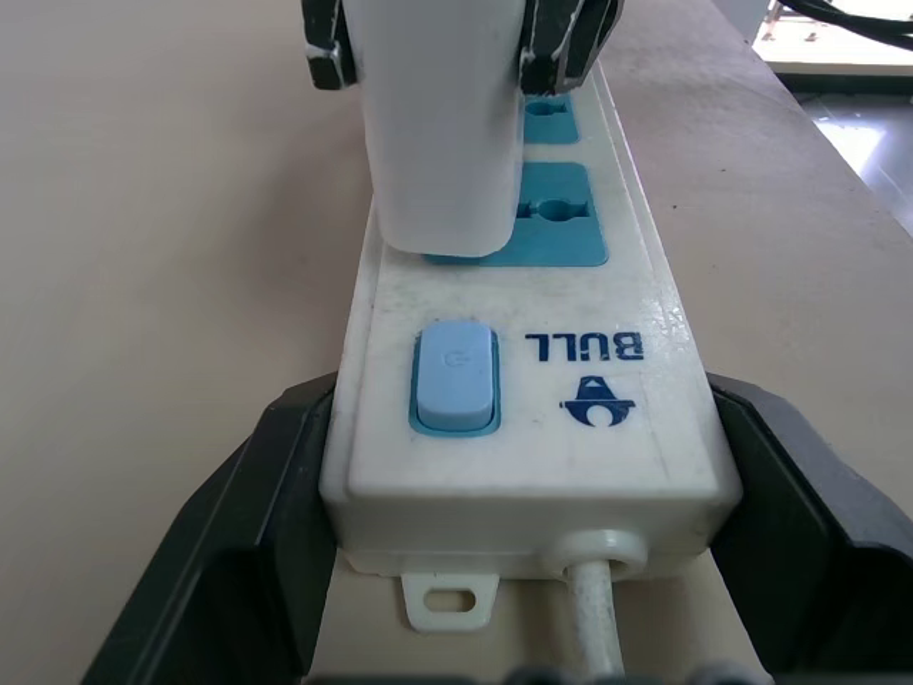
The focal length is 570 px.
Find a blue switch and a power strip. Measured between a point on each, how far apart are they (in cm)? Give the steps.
Blue switch: pixel (454, 378), depth ≈ 8.5 cm
Power strip: pixel (604, 464), depth ≈ 7.8 cm
Offset across the image ≈ 2.4 cm
Depth offset = 8.5 − 7.8 = 0.7 cm
Total distance = √(offset across the image² + depth offset²) = √(2.4² + 0.7²) = 2.5 cm
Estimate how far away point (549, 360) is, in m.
0.092
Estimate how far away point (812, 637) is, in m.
0.066
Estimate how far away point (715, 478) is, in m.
0.076
